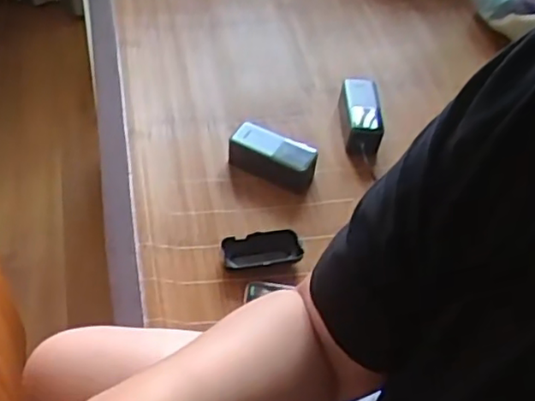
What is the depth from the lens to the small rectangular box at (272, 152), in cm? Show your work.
Edges: (229, 139), (314, 174)
Physical size across the line of sight ~ 14.8 cm
Apparent size = sqrt((314 - 229)**2 + (174 - 139)**2) = 92 px
Focal length ~ 630 px
Depth = focal length * physical size / apparent size = 630 * 14.8 / 92 = 101.3 cm
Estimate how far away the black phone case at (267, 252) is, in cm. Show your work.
Edges: (223, 255), (300, 244)
Physical size across the line of sight ~ 11.1 cm
Apparent size = sqrt((300 - 223)**2 + (255 - 244)**2) = 78 px
Depth = focal length * physical size / apparent size = 630 * 11.1 / 78 = 89.7 cm
